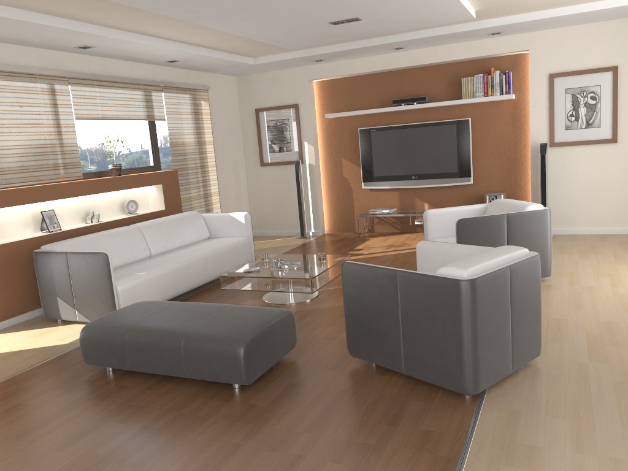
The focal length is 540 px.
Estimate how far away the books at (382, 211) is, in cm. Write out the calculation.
Edges: (368, 211), (396, 211)
Actual span ≈ 40.3 cm
Apparent span = 396 - 368 = 28 px
Distance from the camera = focal length * actual span / apparent span = 540 * 40.3 / 28 = 777.2 cm
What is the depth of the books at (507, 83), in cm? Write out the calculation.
Edges: (507, 71), (507, 94)
Actual span ≈ 29.8 cm
Apparent span = 94 - 71 = 23 px
Distance from the camera = focal length * actual span / apparent span = 540 * 29.8 / 23 = 699.7 cm
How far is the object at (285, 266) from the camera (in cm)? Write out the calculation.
Edges: (272, 265), (300, 267)
Actual span ≈ 25.7 cm
Apparent span = sqrt((300 - 272)^2 + (267 - 265)^2) = 28 px
Distance from the camera = focal length * actual span / apparent span = 540 * 25.7 / 28 = 495.6 cm
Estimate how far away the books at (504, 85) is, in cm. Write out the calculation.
Edges: (504, 74), (504, 94)
Actual span ≈ 26.1 cm
Apparent span = 94 - 74 = 20 px
Distance from the camera = focal length * actual span / apparent span = 540 * 26.1 / 20 = 704.7 cm
